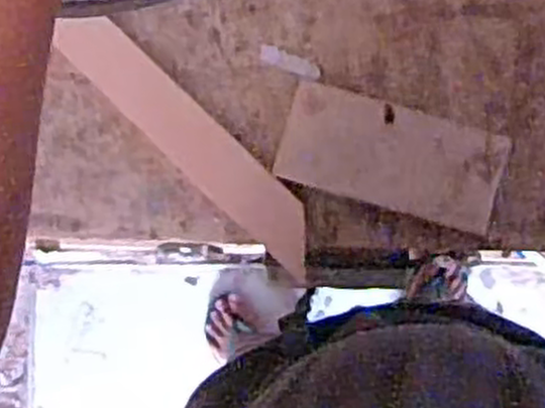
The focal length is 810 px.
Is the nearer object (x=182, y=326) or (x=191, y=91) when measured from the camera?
(x=191, y=91)

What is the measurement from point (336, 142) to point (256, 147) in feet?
0.227

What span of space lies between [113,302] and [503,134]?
0.913m

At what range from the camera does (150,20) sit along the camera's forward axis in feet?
2.309

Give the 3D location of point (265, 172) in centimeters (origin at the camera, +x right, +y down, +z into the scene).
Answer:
(-0.6, -2.7, 70.0)

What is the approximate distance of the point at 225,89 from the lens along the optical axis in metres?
0.707

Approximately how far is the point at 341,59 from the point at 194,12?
13.6cm

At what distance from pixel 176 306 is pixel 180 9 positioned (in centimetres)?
83.3

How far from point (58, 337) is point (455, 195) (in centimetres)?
93.0

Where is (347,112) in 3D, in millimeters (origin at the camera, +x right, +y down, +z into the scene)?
(65, -80, 700)

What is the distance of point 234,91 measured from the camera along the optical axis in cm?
70.6

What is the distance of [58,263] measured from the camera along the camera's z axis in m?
1.424

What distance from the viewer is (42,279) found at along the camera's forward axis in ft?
4.619

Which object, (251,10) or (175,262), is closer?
(251,10)

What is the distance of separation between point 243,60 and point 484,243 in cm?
26.1

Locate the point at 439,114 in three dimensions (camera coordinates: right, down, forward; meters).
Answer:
(0.144, -0.077, 0.696)

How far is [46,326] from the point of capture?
141.3 centimetres

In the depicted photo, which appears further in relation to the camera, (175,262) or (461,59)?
(175,262)

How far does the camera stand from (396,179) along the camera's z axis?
695 mm

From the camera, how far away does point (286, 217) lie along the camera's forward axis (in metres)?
0.696

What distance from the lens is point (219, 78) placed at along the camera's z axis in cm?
70.8
